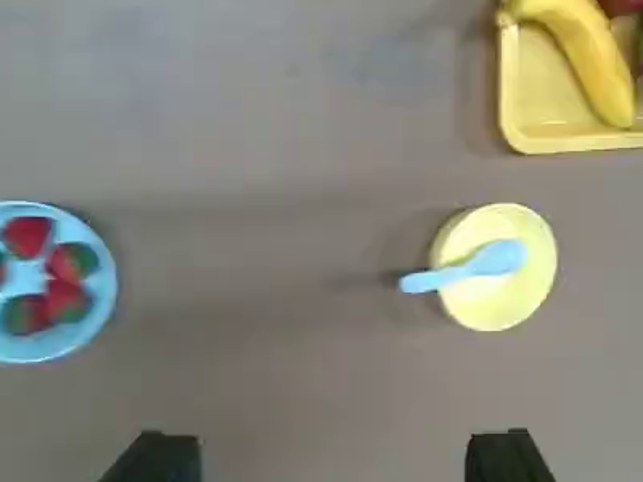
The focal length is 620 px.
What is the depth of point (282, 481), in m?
0.589
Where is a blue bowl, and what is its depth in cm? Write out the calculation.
Position in the image: (15, 280)
Opposite edges: (16, 201), (16, 362)
Size in the image = 362 - 201 = 161 px
True size ~ 11.7 cm
Distance = focal length * true size / size in the image = 620 * 11.7 / 161 = 45.1 cm
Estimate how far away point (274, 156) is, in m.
0.519
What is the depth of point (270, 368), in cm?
55.9
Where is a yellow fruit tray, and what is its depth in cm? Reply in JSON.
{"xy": [534, 122], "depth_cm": 58.9}
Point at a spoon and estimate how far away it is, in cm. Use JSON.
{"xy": [462, 270], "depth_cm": 54.7}
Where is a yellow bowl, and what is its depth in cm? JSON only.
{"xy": [508, 306], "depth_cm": 58.2}
